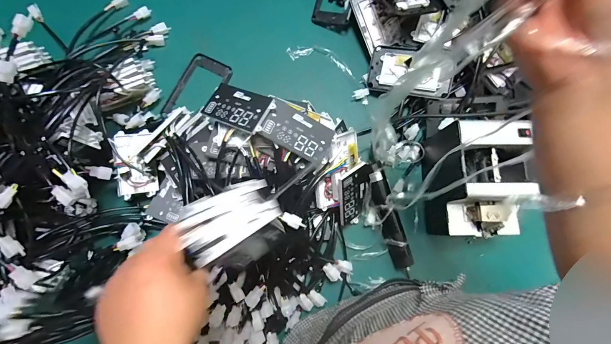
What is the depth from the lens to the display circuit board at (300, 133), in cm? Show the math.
Edge pixels: (267, 113), (329, 147)
True size parallel to the image plane ~ 10.7 cm
Size in pixels = sqrt((329 - 267)**2 + (147 - 113)**2) = 71 px
Focal length ~ 300 px
Depth = focal length * true size / size in pixels = 300 * 10.7 / 71 = 45.2 cm
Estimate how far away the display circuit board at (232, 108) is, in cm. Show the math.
Edge pixels: (208, 99), (263, 115)
True size parallel to the image plane ~ 8.6 cm
Size in pixels = sqrt((263 - 208)**2 + (115 - 99)**2) = 57 px
Depth = focal length * true size / size in pixels = 300 * 8.6 / 57 = 45.3 cm
